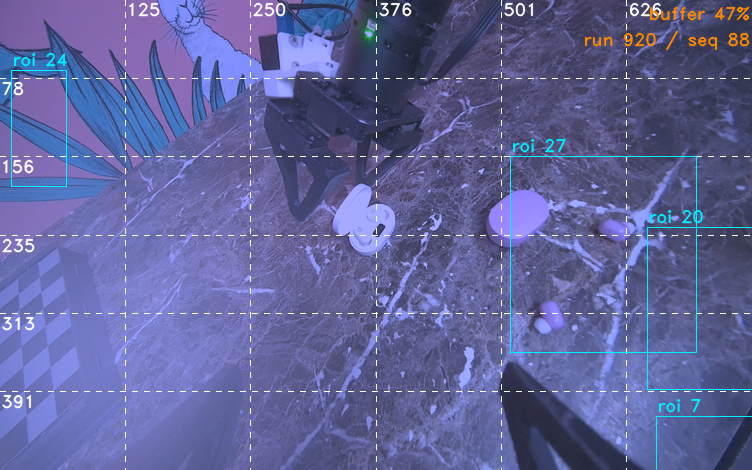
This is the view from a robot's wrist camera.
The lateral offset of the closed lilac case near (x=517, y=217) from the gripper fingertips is 5.7 inches to the right.
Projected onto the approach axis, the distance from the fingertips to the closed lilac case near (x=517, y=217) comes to 6.6 inches.
